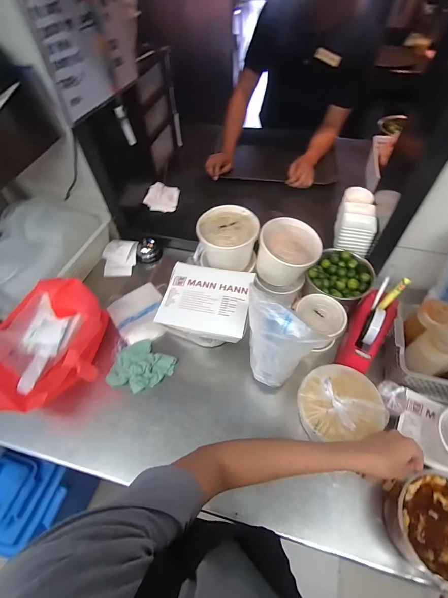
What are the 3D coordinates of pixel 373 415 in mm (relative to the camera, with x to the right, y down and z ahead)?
(265, 207, 504)

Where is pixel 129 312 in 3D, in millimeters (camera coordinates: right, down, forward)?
(-247, 37, 744)

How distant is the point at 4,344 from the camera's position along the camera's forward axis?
0.542 metres

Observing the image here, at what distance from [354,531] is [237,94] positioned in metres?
1.248

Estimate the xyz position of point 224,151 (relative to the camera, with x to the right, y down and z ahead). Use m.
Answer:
(0.003, -0.530, 1.019)

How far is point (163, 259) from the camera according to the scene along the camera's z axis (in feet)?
2.905

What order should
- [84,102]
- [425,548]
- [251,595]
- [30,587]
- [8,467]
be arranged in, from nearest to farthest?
[30,587] < [251,595] < [425,548] < [84,102] < [8,467]

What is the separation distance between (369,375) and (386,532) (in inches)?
11.03

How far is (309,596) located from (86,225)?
148.0cm

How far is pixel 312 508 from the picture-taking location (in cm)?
50.6

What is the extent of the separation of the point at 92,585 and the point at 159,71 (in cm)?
116.6

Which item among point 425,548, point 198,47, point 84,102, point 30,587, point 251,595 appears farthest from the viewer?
point 198,47

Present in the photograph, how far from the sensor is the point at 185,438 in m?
0.589

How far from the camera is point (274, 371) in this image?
0.529 m

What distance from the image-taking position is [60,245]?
2.426ft

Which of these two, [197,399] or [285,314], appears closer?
[285,314]

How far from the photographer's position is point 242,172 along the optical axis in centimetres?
101.7

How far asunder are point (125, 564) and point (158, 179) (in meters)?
1.031

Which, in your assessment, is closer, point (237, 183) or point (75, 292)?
point (75, 292)

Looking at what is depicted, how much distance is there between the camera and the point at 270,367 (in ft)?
1.726

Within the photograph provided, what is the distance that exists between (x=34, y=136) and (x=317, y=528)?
37.65 inches

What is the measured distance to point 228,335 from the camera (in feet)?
1.790

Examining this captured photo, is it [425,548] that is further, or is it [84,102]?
[84,102]
